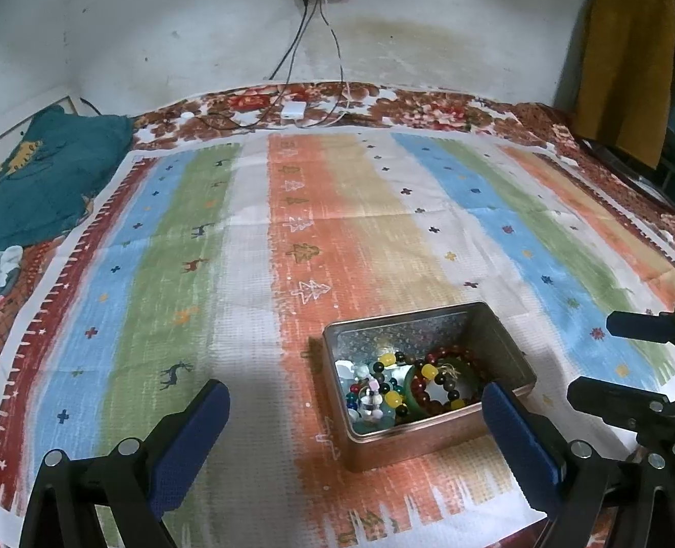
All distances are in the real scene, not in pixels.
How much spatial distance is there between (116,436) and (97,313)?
0.17 metres

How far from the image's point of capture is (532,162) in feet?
2.52

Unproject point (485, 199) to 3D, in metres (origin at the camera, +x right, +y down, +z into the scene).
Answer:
(0.273, -0.144, 0.528)

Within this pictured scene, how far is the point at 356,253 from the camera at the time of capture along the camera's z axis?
1.290 feet

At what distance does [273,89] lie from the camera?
0.94m

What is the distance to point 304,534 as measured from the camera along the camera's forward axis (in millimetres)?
155

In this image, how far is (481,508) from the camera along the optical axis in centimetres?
16.4

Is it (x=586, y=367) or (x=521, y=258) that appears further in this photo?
(x=521, y=258)

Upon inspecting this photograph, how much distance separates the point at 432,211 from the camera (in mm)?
478

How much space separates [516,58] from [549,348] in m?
1.29

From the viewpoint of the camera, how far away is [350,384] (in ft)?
0.80

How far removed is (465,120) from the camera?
0.92 metres

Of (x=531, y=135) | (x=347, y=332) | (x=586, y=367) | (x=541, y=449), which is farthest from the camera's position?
(x=531, y=135)

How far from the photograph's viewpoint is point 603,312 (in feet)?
1.04

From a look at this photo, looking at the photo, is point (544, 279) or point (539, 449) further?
point (544, 279)

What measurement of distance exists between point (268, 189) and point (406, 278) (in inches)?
11.71

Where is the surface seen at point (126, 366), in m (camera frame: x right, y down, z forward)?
(-0.211, 0.087, 0.251)

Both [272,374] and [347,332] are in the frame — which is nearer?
[347,332]

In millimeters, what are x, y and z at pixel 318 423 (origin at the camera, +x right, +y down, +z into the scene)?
(-16, 117, 226)

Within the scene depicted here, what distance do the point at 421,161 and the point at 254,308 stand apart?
51.2cm

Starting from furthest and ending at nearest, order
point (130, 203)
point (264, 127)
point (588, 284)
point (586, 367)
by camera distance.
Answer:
point (264, 127) → point (130, 203) → point (588, 284) → point (586, 367)

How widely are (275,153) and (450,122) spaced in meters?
0.61

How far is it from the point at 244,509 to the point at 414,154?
0.71 metres
